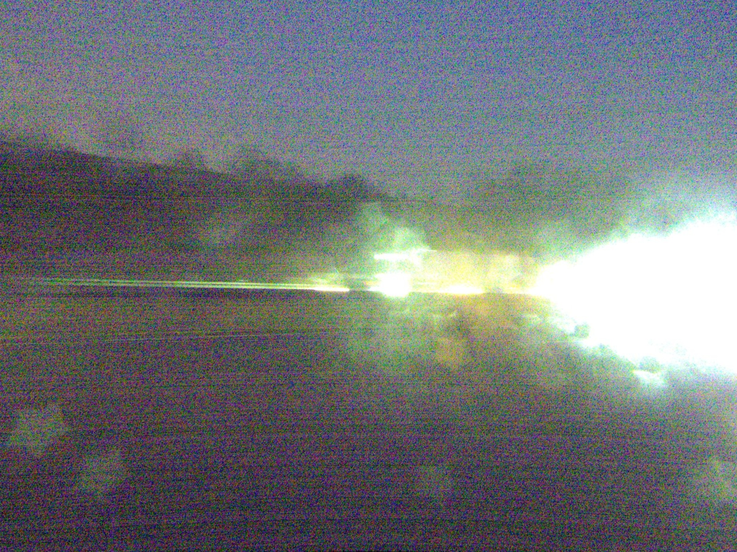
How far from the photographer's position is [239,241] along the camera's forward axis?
4138cm

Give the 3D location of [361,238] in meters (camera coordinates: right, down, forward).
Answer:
(-0.68, -3.59, 45.00)

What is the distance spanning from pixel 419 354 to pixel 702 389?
4.65 m

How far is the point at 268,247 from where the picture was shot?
43.4 metres

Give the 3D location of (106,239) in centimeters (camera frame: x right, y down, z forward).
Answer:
(-2024, -269, 3538)

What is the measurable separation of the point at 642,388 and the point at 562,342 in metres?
5.08

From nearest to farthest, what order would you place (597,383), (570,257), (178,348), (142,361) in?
(597,383) < (142,361) < (178,348) < (570,257)

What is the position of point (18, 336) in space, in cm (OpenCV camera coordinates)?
(-820, 136, 1072)

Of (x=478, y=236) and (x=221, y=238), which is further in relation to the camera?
(x=478, y=236)

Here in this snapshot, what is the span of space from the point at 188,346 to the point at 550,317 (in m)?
15.8

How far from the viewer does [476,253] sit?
131 feet

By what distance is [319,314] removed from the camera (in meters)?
14.8

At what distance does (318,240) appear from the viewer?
4406 cm

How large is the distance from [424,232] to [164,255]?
2732cm

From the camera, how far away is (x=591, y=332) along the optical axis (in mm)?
13630

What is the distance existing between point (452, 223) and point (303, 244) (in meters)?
19.0

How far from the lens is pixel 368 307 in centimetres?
1569

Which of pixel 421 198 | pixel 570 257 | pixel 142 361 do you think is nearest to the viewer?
pixel 142 361

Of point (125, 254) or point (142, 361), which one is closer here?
point (142, 361)

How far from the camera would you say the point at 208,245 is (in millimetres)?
40661

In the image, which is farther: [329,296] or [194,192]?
[194,192]

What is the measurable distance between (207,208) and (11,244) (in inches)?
582

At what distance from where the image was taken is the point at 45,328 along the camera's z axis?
11060 millimetres
